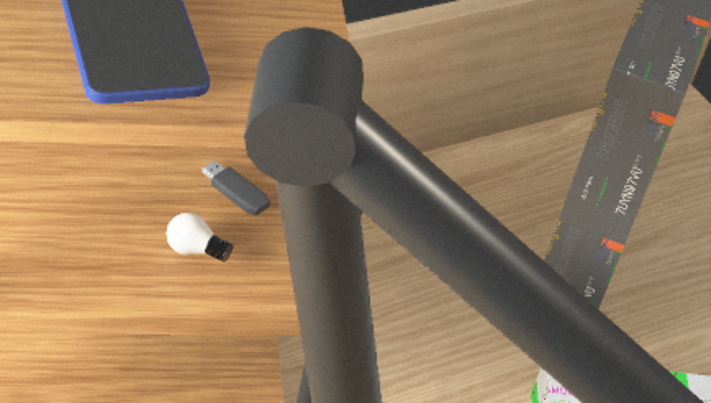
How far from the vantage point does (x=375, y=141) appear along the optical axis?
28.05 inches

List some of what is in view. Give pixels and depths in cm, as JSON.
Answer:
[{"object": "bulb", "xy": [195, 238], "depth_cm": 97.3}, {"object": "box", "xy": [636, 115], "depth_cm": 106.2}, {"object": "USB stick", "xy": [236, 189], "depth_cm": 103.0}, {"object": "phone", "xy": [128, 22], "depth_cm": 88.1}]

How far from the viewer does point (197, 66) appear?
0.862 m

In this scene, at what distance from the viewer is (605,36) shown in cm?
139.9

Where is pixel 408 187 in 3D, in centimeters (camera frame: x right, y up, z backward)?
(2.5, 0.7, -71.4)

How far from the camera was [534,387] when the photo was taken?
117.7 centimetres

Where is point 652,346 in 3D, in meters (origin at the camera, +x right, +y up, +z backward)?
(0.242, -0.118, -1.247)

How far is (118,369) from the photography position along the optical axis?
44.13 inches

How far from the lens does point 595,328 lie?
736 mm

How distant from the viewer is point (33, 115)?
2.700ft

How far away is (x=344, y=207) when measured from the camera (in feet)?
2.463
